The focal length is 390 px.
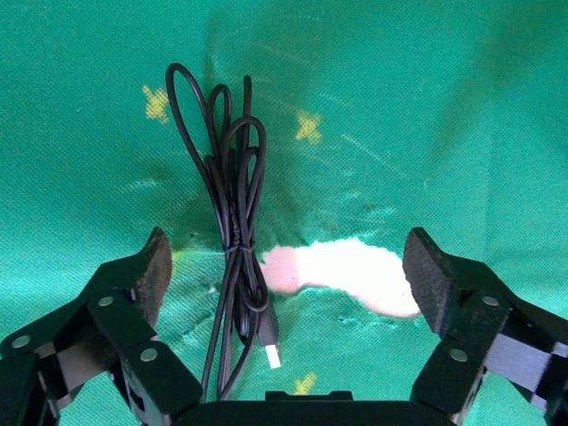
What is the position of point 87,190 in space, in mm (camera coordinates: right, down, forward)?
(-85, -10, 161)

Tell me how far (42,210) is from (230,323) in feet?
0.309

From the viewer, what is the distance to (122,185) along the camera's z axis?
164 mm

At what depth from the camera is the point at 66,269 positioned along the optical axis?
0.162m

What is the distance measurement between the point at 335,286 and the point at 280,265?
30 millimetres

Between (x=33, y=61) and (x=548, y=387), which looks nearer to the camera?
(x=548, y=387)

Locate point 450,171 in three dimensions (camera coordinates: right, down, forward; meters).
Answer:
(0.083, -0.021, 0.199)

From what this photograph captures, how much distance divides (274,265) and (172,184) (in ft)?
0.198

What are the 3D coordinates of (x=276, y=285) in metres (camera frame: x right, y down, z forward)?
(-0.004, 0.034, 0.184)

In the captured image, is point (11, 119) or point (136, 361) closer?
point (136, 361)

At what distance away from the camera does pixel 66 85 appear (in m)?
0.155

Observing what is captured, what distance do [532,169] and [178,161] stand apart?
18.1 cm

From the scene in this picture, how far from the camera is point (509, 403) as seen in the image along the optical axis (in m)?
0.223

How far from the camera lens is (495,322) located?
95mm

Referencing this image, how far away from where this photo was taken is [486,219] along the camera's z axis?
207mm

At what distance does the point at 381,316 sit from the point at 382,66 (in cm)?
12.2

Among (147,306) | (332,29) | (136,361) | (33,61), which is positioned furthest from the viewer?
(332,29)

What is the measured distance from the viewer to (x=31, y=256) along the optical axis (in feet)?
0.519

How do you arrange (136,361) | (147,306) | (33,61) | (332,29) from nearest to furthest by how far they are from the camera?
(136,361)
(147,306)
(33,61)
(332,29)

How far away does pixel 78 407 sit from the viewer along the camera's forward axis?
6.64 inches

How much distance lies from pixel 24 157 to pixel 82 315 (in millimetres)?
92

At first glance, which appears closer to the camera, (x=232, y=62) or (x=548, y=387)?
(x=548, y=387)

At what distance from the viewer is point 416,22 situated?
7.39 inches
